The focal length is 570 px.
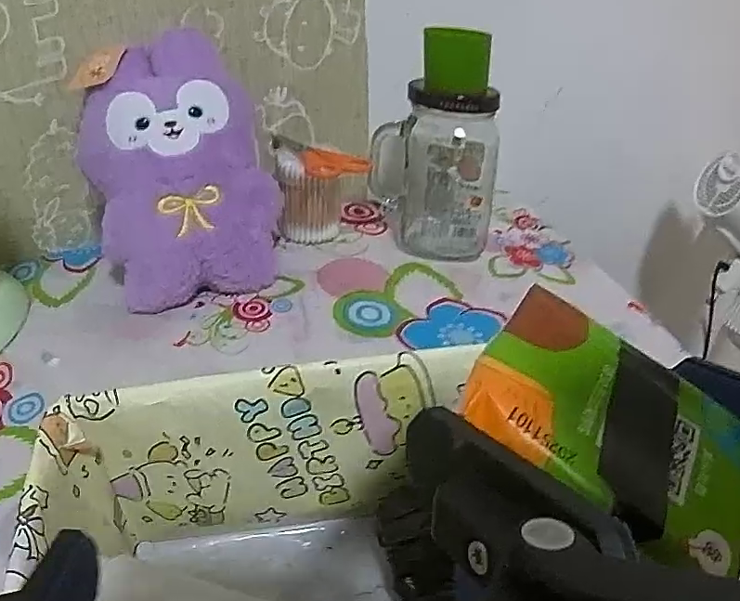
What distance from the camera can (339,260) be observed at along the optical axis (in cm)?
46.3

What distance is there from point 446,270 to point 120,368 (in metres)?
0.259

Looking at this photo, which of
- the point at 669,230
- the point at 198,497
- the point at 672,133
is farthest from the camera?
the point at 669,230

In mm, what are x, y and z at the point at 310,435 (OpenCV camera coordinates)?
(-22, 51, 212)

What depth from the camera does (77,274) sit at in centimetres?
44.1

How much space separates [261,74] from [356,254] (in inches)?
7.11

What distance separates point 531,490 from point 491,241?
44.2 cm

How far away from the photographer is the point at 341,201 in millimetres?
493

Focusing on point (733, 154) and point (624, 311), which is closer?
point (624, 311)

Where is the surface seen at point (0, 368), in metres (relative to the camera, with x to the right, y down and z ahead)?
(-0.255, 0.041, 0.336)

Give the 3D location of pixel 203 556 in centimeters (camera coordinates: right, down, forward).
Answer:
(-7.0, 11.0, 22.0)

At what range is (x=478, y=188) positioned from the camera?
438mm

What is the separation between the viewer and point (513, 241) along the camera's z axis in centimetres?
50.9

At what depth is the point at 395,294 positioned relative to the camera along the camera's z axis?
1.386 feet

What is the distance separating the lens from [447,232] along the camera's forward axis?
17.78 inches

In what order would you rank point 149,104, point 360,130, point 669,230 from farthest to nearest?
1. point 669,230
2. point 360,130
3. point 149,104

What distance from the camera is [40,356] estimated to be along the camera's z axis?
1.145 feet

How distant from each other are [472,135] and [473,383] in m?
0.345

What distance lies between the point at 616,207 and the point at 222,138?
0.525m

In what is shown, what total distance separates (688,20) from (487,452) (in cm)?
74.1

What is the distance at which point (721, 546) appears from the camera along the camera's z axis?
0.090 m

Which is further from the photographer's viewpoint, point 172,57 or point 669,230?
point 669,230

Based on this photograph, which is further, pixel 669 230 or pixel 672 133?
pixel 669 230
